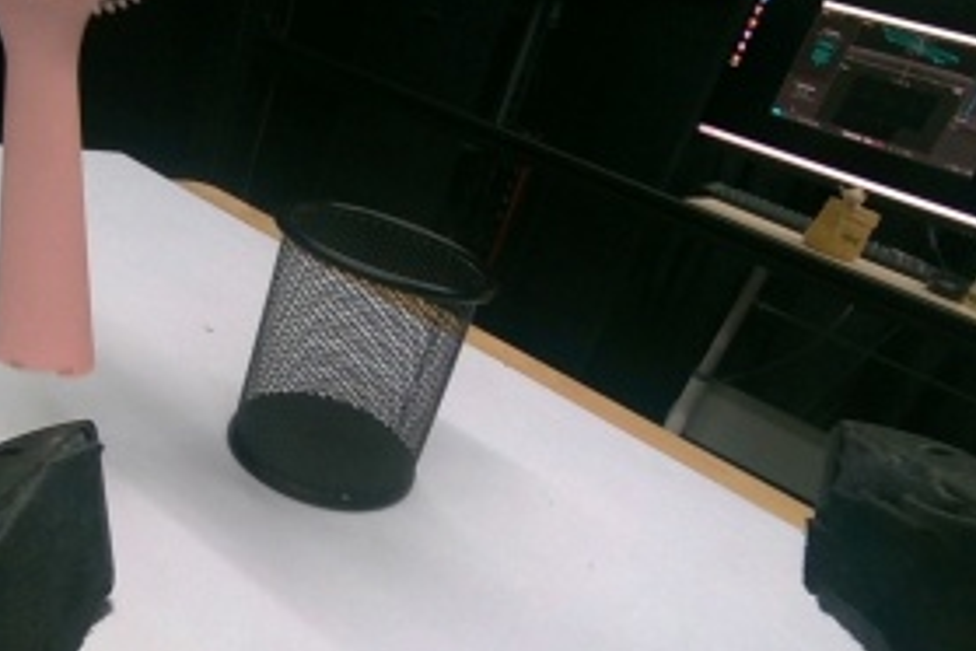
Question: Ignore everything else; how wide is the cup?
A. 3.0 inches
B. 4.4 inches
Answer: A.

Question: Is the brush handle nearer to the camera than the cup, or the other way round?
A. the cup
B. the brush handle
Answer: B.

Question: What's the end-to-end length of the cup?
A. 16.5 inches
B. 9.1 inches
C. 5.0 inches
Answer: C.

